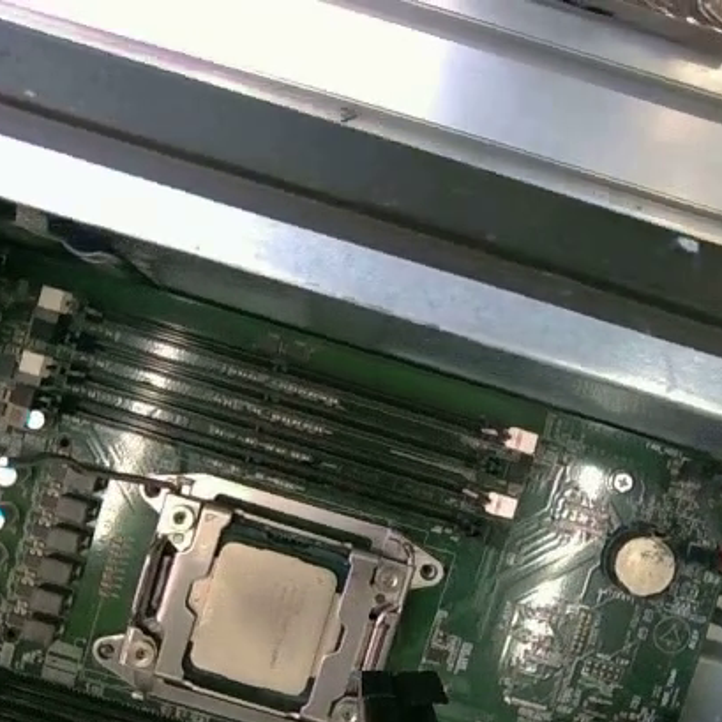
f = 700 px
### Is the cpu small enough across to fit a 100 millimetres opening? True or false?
true

